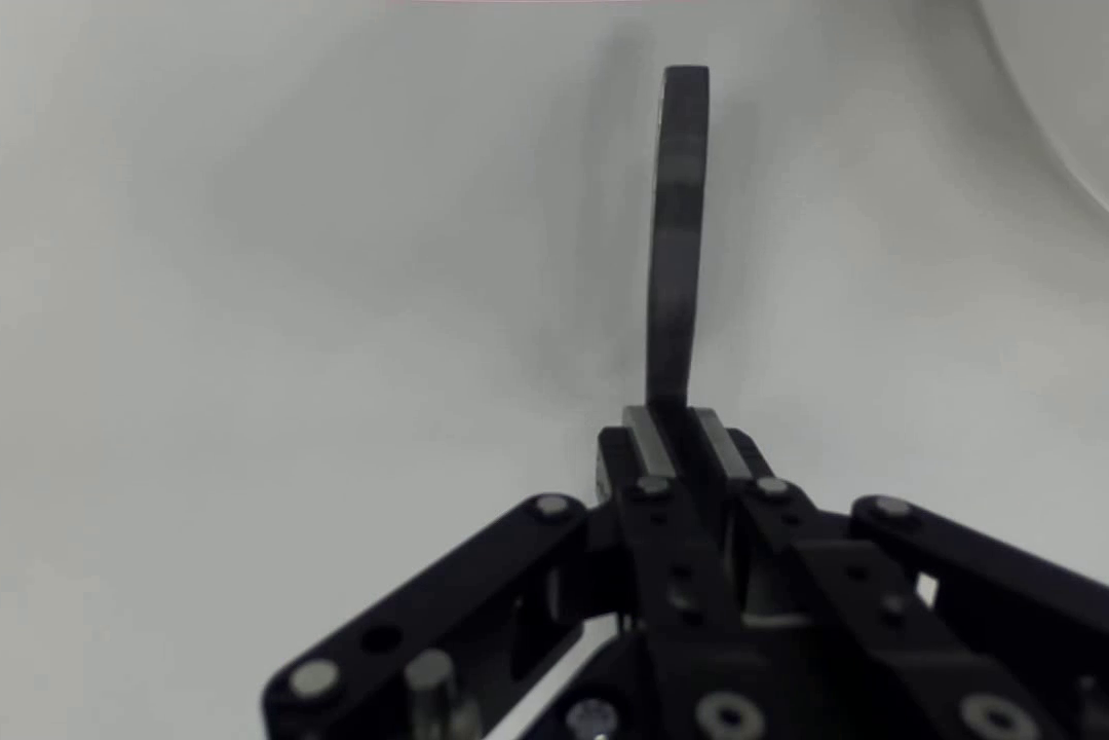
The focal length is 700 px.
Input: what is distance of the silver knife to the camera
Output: roughly 158 mm
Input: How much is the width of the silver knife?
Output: roughly 11 mm
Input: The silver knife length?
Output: roughly 77 mm
